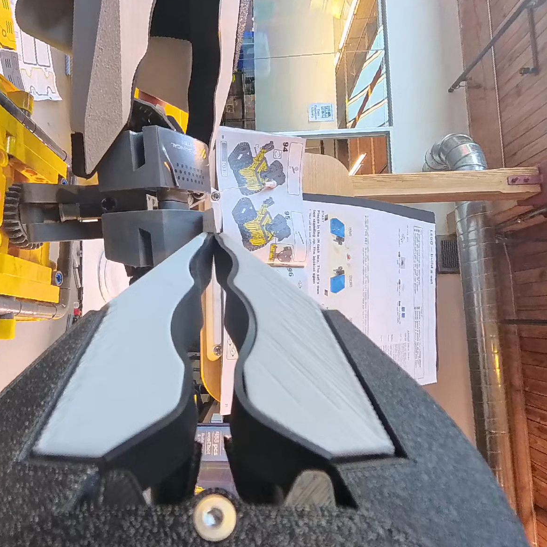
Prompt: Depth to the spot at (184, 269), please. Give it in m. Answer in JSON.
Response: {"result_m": 0.108}

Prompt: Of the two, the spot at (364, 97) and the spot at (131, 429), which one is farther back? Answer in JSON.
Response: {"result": "spot at (364, 97)"}

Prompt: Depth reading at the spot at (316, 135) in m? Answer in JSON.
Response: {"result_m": 4.210}

